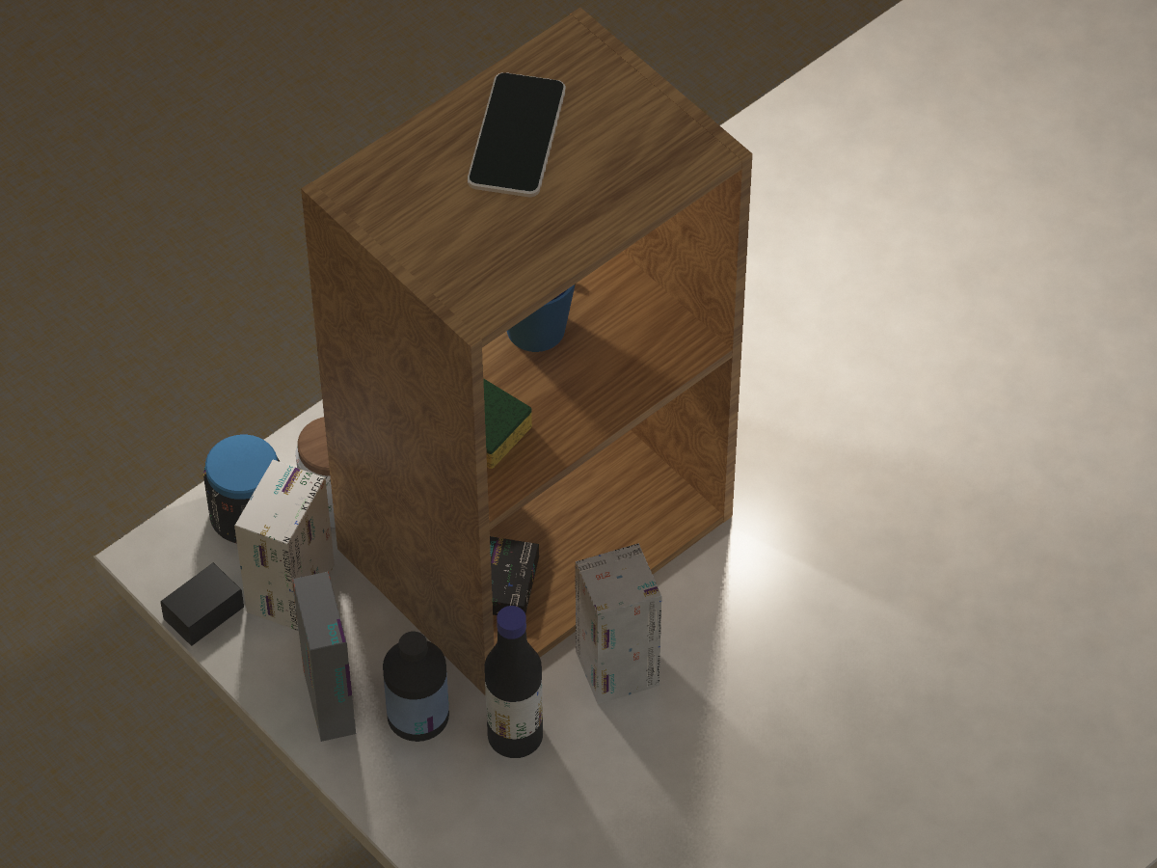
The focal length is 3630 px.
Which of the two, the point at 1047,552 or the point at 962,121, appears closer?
the point at 1047,552

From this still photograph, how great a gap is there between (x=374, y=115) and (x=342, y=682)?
1.65m

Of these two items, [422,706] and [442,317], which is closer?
[442,317]

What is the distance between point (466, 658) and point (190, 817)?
0.82m

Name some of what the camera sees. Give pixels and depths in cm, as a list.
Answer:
- box [324,656]: 378.5 cm

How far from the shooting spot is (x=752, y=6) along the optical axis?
17.834ft

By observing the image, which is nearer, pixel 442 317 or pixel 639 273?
pixel 442 317

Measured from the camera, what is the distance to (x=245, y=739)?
4.69m

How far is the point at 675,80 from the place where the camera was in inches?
210.64

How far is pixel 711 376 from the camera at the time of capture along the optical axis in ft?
12.80

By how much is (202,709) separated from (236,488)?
0.80 meters

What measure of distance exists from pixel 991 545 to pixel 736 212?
0.62 m

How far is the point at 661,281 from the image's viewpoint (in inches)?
152.16

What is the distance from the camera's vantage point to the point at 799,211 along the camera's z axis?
4.35 metres

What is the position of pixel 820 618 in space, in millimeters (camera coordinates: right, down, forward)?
(266, 204, 4009)

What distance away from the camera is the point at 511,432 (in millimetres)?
3725

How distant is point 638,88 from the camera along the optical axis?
362.9 centimetres

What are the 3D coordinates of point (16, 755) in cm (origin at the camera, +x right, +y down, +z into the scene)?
(-72.3, 41.4, 468.0)
